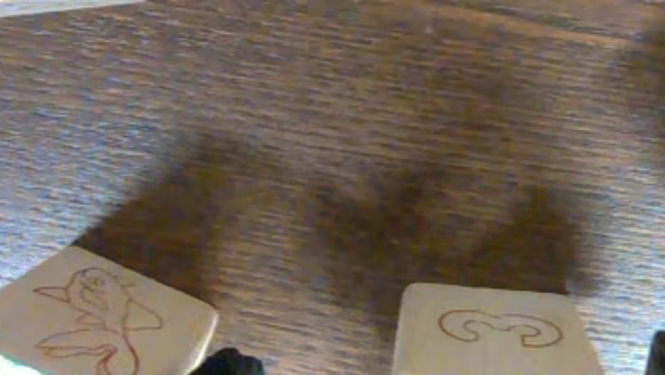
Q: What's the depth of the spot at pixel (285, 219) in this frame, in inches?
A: 4.4
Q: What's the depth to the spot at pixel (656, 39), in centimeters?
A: 9.2
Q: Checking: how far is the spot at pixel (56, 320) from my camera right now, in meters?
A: 0.100
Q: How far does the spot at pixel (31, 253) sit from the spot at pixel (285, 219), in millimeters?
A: 48
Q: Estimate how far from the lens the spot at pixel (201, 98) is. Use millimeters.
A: 108
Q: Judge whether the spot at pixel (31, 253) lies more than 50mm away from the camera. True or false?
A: True.
